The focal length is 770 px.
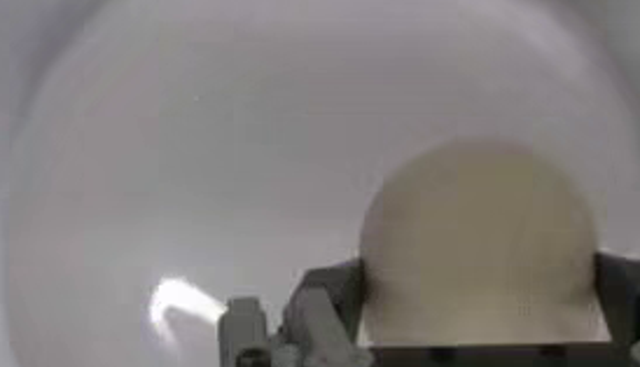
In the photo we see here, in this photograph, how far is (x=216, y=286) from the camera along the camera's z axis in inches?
15.67

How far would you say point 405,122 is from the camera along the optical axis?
15.26 inches

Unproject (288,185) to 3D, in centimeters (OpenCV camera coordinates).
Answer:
(-1.4, 0.0, 39.4)

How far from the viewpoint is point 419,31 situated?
1.249 feet

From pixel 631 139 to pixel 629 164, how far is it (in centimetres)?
1.3

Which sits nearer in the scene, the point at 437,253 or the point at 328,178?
the point at 437,253

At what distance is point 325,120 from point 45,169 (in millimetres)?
130

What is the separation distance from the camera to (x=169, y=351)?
0.40 metres

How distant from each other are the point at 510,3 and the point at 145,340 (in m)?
0.24

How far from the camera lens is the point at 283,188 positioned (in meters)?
0.40

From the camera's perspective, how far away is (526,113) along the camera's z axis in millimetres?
380

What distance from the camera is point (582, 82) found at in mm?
370

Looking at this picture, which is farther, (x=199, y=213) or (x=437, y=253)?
(x=199, y=213)

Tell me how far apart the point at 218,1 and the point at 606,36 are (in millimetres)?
197

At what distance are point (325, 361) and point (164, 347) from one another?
25.4 cm

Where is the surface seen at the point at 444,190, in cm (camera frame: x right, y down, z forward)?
(3.8, 0.2, 22.9)

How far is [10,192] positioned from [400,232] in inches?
8.70

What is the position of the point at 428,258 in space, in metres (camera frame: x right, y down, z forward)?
(0.033, 0.022, 0.229)

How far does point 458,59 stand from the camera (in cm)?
38.1

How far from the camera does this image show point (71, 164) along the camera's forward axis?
1.267 feet

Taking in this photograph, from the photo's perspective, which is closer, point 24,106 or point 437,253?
point 437,253
